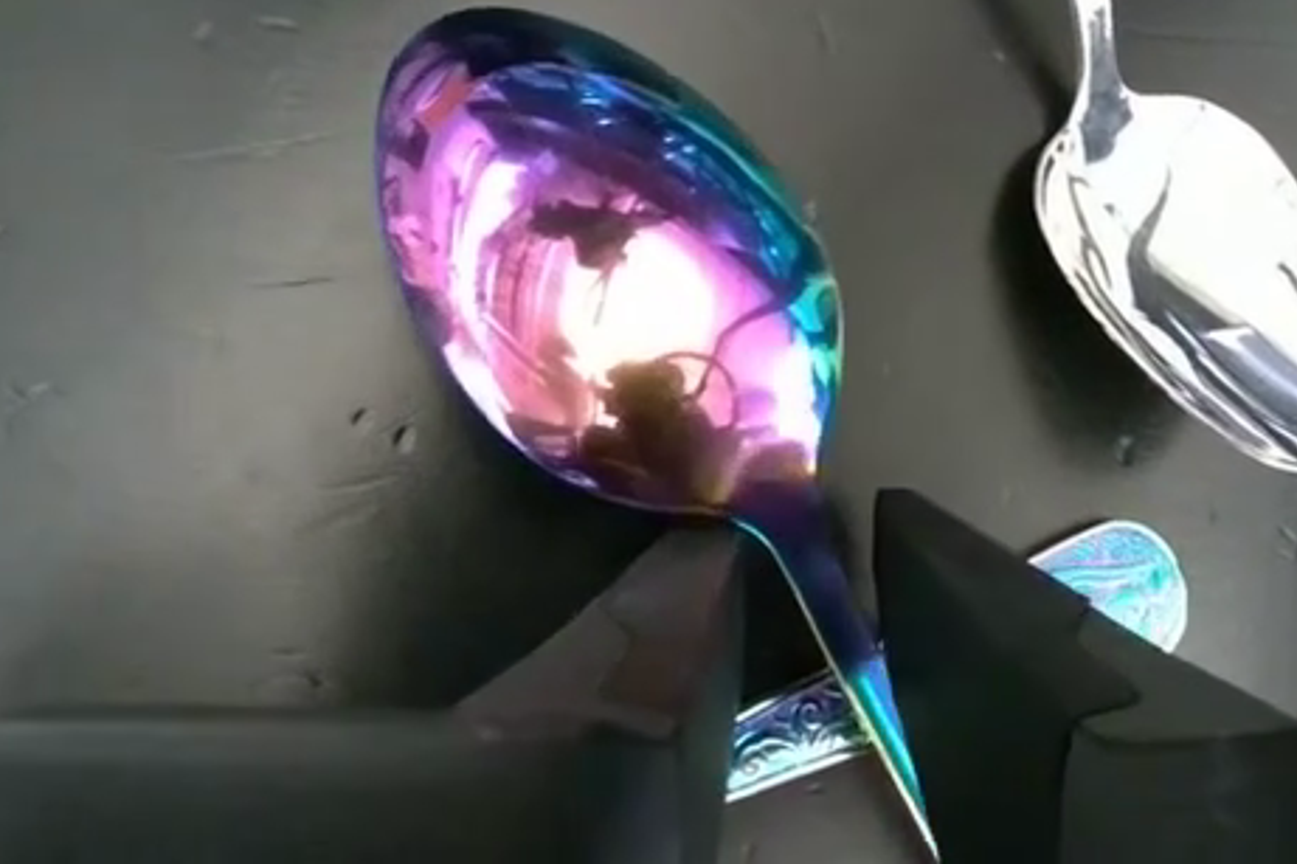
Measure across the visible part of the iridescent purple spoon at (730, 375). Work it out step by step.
Physical size ≈ 3.3 cm
Edges: (607, 499), (832, 274)
Size in pixels = √((832 − 607)² + (499 − 274)²) = 318 px
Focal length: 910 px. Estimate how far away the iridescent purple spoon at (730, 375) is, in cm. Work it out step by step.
Depth = focal length × physical size ÷ size in pixels = 910 × 3.3 ÷ 318 = 9.4 cm
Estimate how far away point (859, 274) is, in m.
0.12
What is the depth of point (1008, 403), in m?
0.12
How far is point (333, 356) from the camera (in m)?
0.10
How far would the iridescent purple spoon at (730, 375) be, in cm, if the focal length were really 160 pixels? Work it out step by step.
Depth = focal length × physical size ÷ size in pixels = 160 × 3.3 ÷ 318 = 1.7 cm
